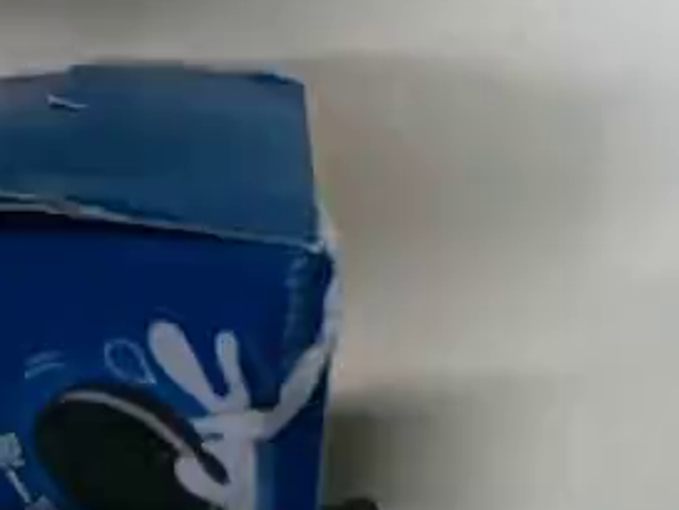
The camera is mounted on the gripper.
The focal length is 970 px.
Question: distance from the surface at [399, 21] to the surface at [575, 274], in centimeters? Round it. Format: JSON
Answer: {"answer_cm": 5}

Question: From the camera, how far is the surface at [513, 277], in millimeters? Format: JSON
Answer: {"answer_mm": 168}

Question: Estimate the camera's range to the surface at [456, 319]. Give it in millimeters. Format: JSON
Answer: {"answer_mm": 171}

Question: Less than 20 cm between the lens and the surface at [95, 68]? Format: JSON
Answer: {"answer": true}

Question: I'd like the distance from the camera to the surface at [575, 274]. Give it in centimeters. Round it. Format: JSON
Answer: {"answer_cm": 17}

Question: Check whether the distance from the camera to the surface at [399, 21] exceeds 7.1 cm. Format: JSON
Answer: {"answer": true}

